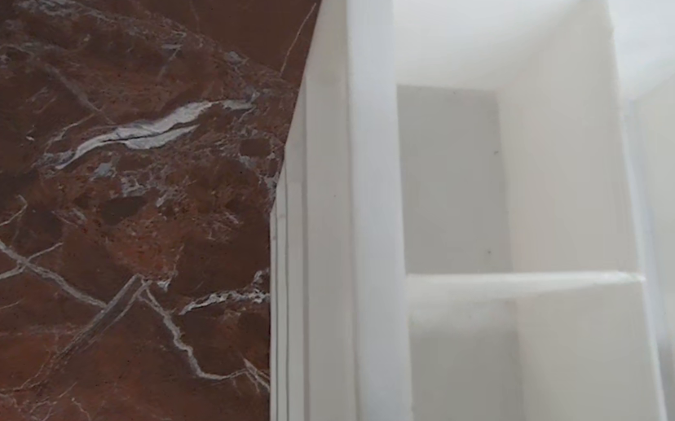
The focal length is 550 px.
Out of point (166, 390) and point (618, 160), the one further from the camera is point (166, 390).
Out of the organizer @ (374, 52) and point (264, 67), the one further from the camera is point (264, 67).
Out of point (13, 260) and point (578, 198), the one further from the camera is point (13, 260).
Out of point (267, 218) and point (369, 400), the one further from the camera is point (267, 218).
The organizer @ (374, 52) and point (578, 198) are 2.5 inches apart.
Measured point to point, point (369, 400) and point (166, 390) are 10.8 inches apart.
